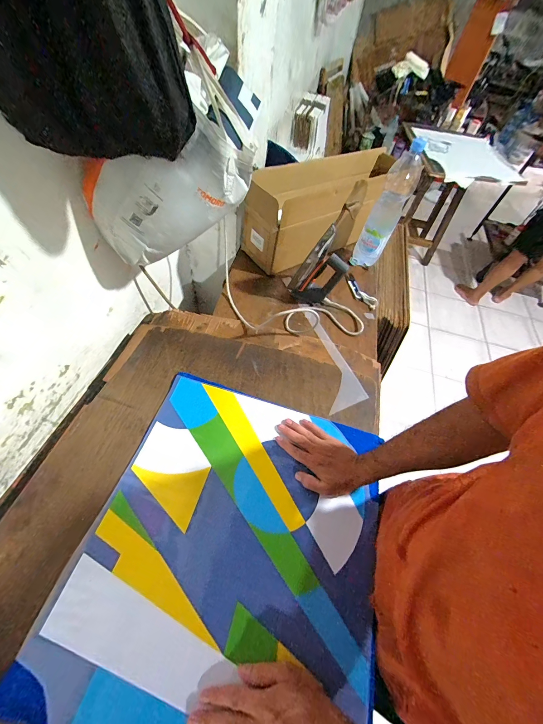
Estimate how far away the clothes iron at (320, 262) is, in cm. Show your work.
Opposite edges: (336, 229), (289, 292)
Actual size across the view ~ 21.2 cm
Apparent size = sqrt((336 - 289)**2 + (292 - 229)**2) = 79 px
Focal length ~ 280 px
Depth = focal length * actual size / apparent size = 280 * 21.2 / 79 = 75.1 cm
